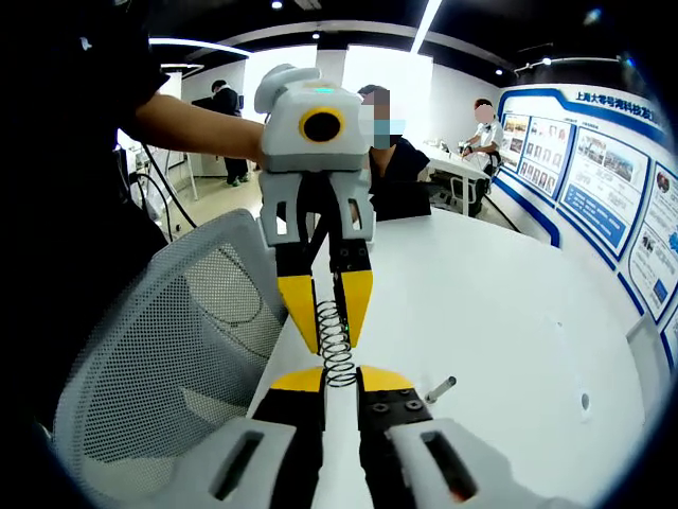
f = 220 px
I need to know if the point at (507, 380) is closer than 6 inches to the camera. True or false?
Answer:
false
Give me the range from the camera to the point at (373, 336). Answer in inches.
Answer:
12.0 inches
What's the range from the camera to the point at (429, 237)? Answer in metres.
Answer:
0.550 metres
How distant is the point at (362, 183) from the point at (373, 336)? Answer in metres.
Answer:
0.219 metres
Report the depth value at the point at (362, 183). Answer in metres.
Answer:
0.162 metres
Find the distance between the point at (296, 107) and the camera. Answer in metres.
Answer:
0.106 metres
